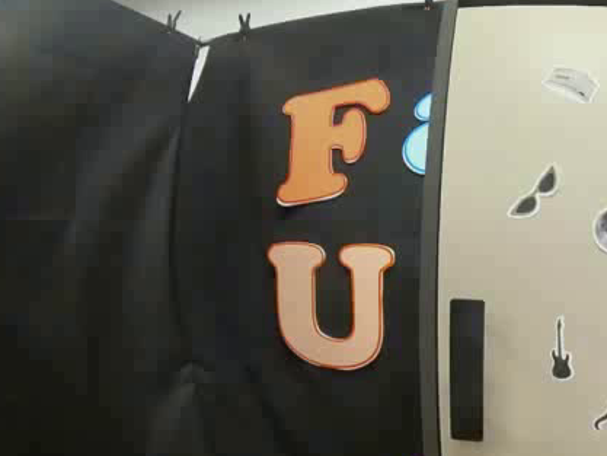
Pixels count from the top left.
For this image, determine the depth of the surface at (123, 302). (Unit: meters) Close to 1.070 meters.
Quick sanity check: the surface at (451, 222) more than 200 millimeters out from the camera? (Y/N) Y
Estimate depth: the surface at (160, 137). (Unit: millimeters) About 1217 millimeters from the camera.
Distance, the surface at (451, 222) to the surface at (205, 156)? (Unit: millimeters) Looks like 939 millimeters.
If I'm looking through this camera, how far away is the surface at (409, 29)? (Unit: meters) It's roughly 1.033 meters from the lens.
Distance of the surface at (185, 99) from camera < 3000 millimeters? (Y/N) Y
